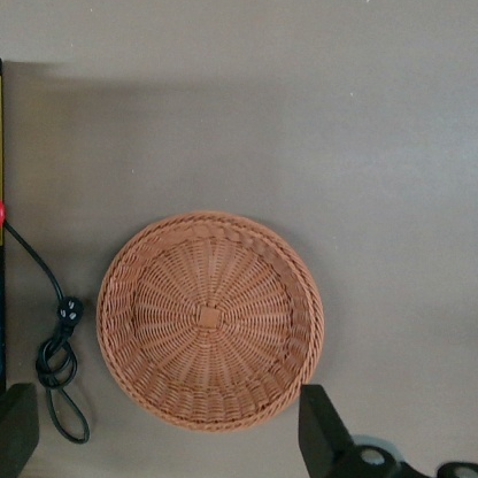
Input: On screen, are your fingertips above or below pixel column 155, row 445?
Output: above
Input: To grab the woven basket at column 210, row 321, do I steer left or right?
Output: right
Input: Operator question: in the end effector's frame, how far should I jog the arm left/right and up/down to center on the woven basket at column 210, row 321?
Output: right: 2.2 cm, down: 12.0 cm
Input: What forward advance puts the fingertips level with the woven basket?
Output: 42.9 cm
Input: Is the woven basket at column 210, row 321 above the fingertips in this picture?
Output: yes
